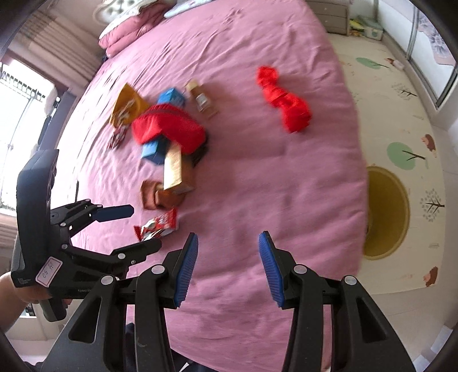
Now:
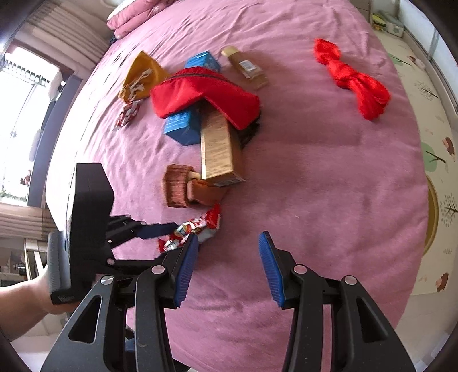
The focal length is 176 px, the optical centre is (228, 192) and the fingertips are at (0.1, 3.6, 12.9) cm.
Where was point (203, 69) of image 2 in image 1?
[168, 106]
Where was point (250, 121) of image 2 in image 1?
[197, 146]
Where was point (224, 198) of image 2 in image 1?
[181, 202]
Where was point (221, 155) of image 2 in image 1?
[176, 172]
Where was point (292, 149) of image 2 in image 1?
[229, 163]
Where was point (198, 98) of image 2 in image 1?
[160, 133]
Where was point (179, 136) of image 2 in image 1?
[152, 159]
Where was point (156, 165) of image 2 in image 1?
[138, 180]
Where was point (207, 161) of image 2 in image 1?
[167, 176]
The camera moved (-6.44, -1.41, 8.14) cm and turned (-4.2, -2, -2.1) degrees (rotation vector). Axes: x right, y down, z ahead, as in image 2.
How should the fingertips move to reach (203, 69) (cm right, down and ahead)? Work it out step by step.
Match in image 1: (168, 106)
Lens distortion: too large to triangulate
Depth by eye ≈ 21.8 cm
Right of the camera ≈ -3.7 cm
Down from the camera ≈ -18.7 cm
Offset = (right, down, depth) − fingertips = (-3.7, -18.7, 21.8) − (0.1, 3.6, 12.9) = (-3.8, -22.3, 8.9) cm
Between the fingers? no
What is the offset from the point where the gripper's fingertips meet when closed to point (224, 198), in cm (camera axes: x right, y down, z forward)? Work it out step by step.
Match in image 1: (181, 202)
Lens distortion: small
Without the rotation = (181, 202) rotated by (4.2, 2, 2.1) degrees = (187, 187)
Shift in x = 187 − 224 = -37 px
Pixels from centre = 187 − 228 = -41 px
Depth = (focal length × move right − pixels from centre × move ahead) ÷ shift = (176 × (-6.44) − (-41) × 8.14) ÷ (-37) = (-1133.44 − (-333.74)) ÷ (-37) = -799.7 ÷ (-37) = 21.6 cm
Right of the camera = (x − centre x) × depth ÷ focal length = (224 − 228) × 21.6 ÷ 176 = -0.5 cm
Down from the camera = (y − centre y) × depth ÷ focal length = (198 − 192) × 21.6 ÷ 176 = 0.7 cm
Offset = (right, down, depth) − fingertips = (-0.5, 0.7, 21.6) − (0.1, 3.6, 12.9) = (-0.6, -2.9, 8.7) cm
Between the fingers? no
